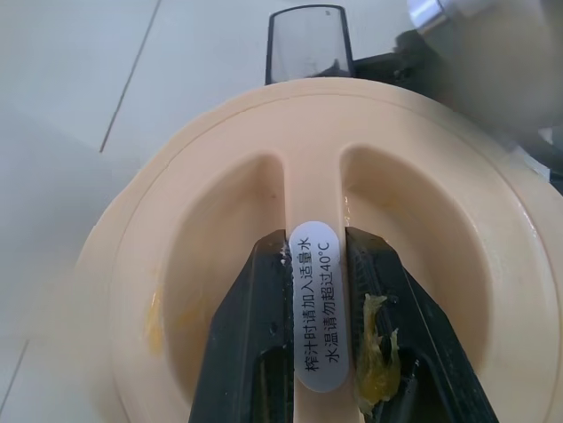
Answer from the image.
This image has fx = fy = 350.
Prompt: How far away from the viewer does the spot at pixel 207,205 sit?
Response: The spot at pixel 207,205 sits about 4.3 inches away.

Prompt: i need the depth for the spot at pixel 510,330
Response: Somewhere near 3.4 inches.

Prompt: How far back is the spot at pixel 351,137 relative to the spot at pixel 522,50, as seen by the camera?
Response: The spot at pixel 351,137 is 1.4 inches farther back.

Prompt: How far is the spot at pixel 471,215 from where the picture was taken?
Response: The camera is 3.8 inches from the spot at pixel 471,215.

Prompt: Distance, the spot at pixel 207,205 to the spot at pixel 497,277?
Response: roughly 3.3 inches

